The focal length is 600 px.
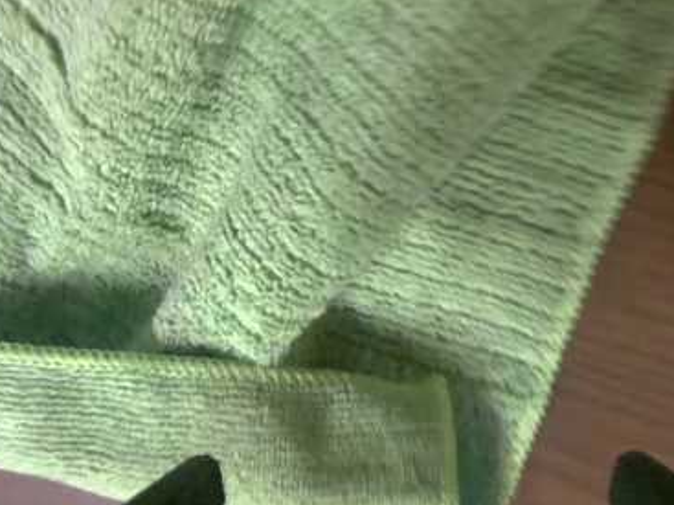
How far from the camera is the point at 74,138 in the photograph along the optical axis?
0.504ft

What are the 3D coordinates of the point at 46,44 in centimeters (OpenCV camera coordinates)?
(-6.8, -4.9, 15.2)

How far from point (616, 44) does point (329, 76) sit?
64 mm

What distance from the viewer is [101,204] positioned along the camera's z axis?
157 millimetres

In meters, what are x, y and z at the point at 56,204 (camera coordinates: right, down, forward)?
(-0.070, -0.012, 0.160)

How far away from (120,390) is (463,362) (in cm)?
8.7

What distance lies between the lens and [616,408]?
0.503 feet

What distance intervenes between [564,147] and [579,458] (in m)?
0.088

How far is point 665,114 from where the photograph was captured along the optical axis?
0.129 metres

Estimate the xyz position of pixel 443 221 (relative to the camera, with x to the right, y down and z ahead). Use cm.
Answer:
(2.7, -0.8, 14.7)

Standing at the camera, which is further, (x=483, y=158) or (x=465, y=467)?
(x=465, y=467)

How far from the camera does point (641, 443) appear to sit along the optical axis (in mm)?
155

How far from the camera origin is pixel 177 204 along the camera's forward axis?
15.6 cm

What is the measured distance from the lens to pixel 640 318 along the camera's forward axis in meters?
0.145

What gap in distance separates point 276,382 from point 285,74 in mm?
72

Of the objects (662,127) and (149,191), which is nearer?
(662,127)

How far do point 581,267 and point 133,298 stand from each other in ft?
0.391

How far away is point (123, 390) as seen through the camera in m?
0.151

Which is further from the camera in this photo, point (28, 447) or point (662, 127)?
point (28, 447)

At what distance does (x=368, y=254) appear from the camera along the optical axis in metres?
0.149

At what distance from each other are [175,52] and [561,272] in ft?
0.344
